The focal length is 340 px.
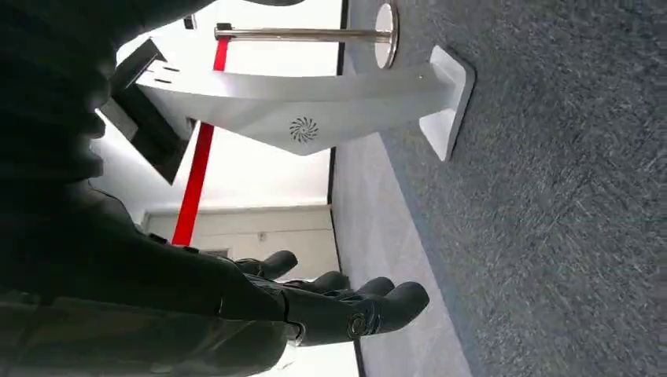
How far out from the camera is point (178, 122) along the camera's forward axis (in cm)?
91.8
